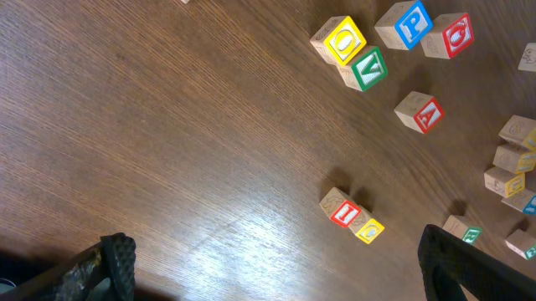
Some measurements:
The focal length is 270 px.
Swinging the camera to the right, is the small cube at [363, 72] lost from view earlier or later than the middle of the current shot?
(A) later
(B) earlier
A
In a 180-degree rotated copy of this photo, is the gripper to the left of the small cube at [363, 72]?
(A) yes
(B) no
B
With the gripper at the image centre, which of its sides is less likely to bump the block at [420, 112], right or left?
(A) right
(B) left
B
